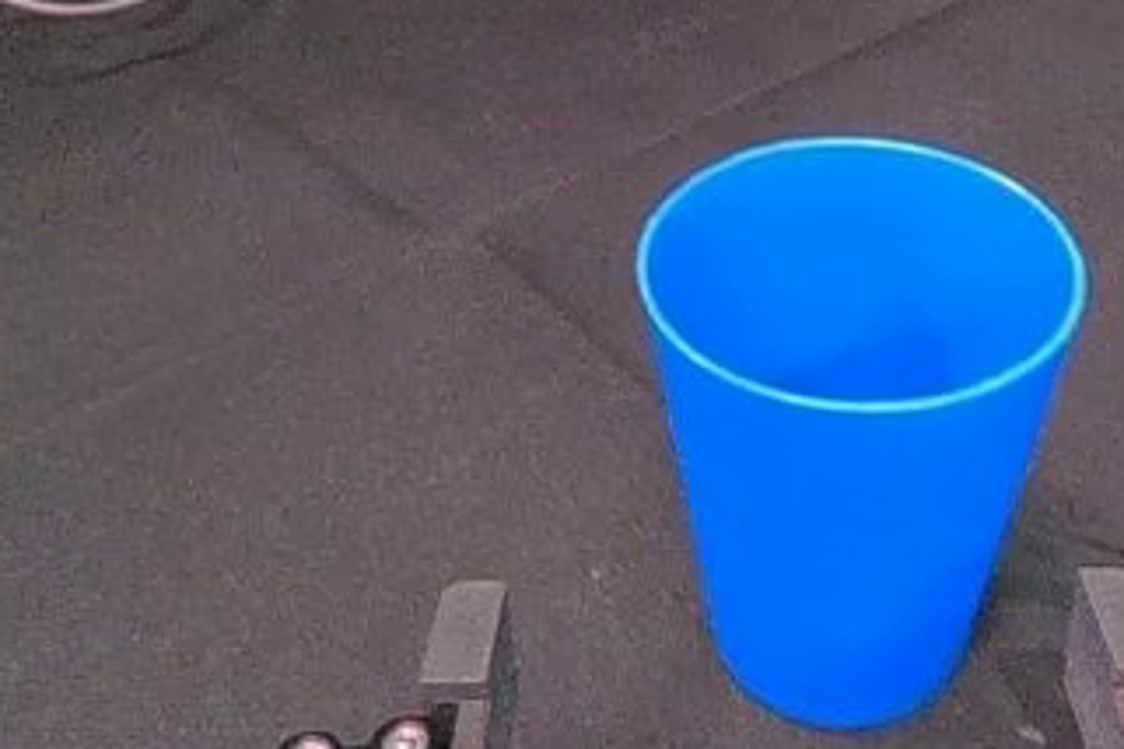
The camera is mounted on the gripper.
**Question:** Longest visible extent of the blue cup? Use a full sentence.
**Answer:** The actual length of the blue cup is close to 3.6 in.

**Question:** Check whether the width of the blue cup is under 3.9 in. (yes/no)
**Answer:** Yes

